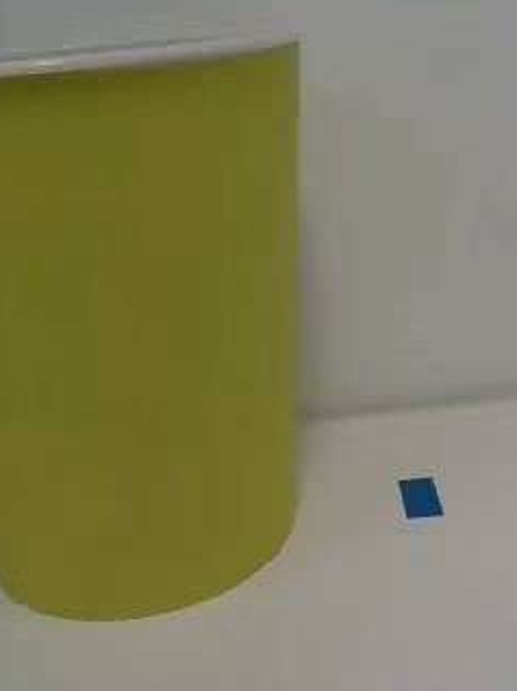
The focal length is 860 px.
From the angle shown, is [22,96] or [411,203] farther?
[411,203]

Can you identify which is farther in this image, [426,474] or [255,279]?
[426,474]

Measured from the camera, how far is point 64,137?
281 millimetres

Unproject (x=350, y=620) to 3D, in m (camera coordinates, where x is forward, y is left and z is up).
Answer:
(0.357, -0.040, -0.118)

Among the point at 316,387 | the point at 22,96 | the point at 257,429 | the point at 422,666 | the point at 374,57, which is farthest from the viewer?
the point at 316,387

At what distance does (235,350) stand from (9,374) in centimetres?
8.7

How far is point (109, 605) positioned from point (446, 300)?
266 millimetres

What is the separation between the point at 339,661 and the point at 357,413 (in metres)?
0.220

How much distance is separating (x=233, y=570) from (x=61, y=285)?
0.515 ft

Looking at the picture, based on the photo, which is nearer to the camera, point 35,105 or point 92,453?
point 35,105

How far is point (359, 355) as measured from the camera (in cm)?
52.1

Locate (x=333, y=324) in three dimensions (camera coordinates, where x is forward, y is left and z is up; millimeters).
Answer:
(512, -45, 12)

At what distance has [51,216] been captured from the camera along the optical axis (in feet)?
0.959

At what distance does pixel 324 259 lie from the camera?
19.46 inches

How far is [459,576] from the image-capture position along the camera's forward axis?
376 millimetres

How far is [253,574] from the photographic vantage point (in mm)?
393

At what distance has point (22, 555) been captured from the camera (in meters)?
0.368

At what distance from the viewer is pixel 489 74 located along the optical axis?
1.497 ft

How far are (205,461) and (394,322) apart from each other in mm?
200

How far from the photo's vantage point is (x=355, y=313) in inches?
20.04

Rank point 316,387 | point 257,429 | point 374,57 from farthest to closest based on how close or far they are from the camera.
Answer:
point 316,387
point 374,57
point 257,429

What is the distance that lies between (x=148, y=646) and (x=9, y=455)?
0.099 m

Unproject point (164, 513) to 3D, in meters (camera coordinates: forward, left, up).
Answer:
(0.354, 0.039, -0.070)
